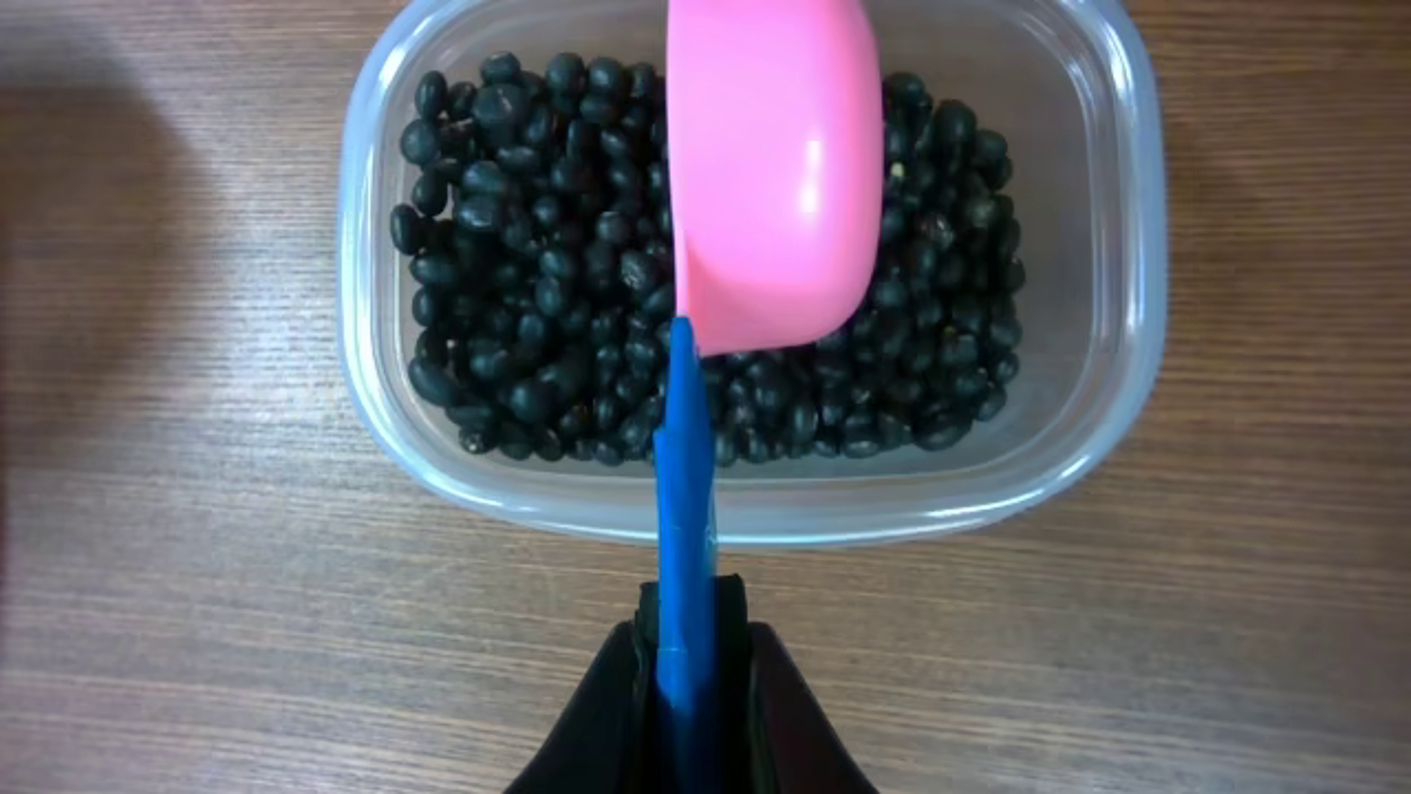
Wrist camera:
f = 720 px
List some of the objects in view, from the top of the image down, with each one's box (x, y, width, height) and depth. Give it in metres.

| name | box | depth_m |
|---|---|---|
| clear plastic container | [337, 0, 829, 547] | 0.156 |
| black bean | [481, 53, 39, 31] | 0.152 |
| black bean | [586, 57, 42, 40] | 0.154 |
| black bean | [414, 71, 36, 48] | 0.147 |
| black bean | [472, 84, 57, 48] | 0.150 |
| black bean | [578, 93, 44, 33] | 0.153 |
| black bean | [935, 99, 42, 49] | 0.169 |
| black bean | [399, 119, 42, 46] | 0.148 |
| black bean | [496, 146, 49, 30] | 0.152 |
| black bean | [549, 157, 44, 37] | 0.152 |
| black bean | [461, 161, 50, 35] | 0.149 |
| black bean | [454, 194, 51, 38] | 0.149 |
| black bean | [390, 205, 38, 51] | 0.147 |
| black bean | [595, 212, 38, 35] | 0.156 |
| black bean | [534, 276, 37, 42] | 0.154 |
| black bean | [408, 357, 53, 51] | 0.146 |
| black bean | [593, 393, 31, 39] | 0.161 |
| black bean | [840, 426, 42, 33] | 0.165 |

